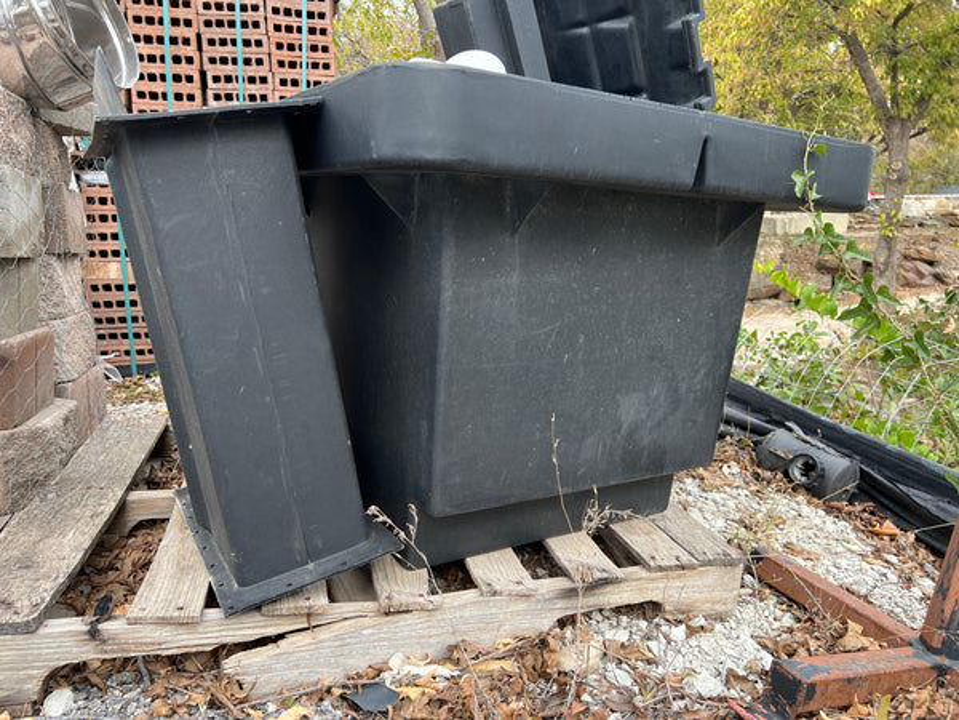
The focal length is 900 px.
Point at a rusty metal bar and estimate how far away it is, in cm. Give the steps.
Pixel: (828, 597)
Endpoints: (753, 557), (908, 640)
Span in pixels = √((908 − 753)² + (640 − 557)²) = 176 px
Physical span ≈ 30.2 cm
Distance = focal length × physical span / span in pixels = 900 × 30.2 / 176 = 154.4 cm
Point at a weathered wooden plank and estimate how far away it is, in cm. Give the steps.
Pixel: (473, 624)
Endpoints: (224, 668), (737, 576)
Span in pixels = √((737 − 224)² + (668 − 576)²) = 521 px
Physical span ≈ 79.4 cm
Distance = focal length × physical span / span in pixels = 900 × 79.4 / 521 = 137.2 cm
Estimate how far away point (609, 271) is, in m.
1.42
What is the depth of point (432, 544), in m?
1.44
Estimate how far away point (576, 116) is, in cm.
121.7
